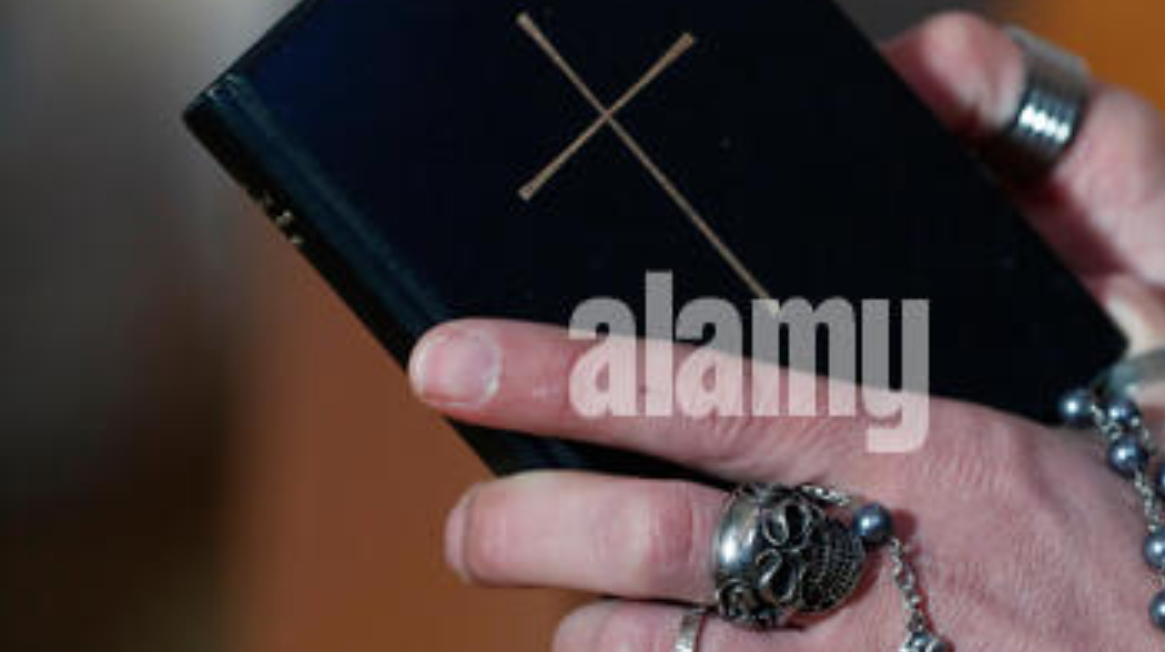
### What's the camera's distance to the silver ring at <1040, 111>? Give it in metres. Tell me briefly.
The silver ring at <1040, 111> sits 0.52 metres from the camera.

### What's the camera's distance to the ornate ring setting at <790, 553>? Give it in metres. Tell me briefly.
The ornate ring setting at <790, 553> sits 0.40 metres from the camera.

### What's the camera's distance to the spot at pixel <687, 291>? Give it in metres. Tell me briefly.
The spot at pixel <687, 291> sits 0.43 metres from the camera.

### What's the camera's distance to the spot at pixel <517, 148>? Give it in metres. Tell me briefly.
The spot at pixel <517, 148> sits 0.42 metres from the camera.

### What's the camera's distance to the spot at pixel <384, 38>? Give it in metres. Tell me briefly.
The spot at pixel <384, 38> sits 0.42 metres from the camera.

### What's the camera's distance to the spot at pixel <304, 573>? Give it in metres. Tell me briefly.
The spot at pixel <304, 573> sits 0.68 metres from the camera.

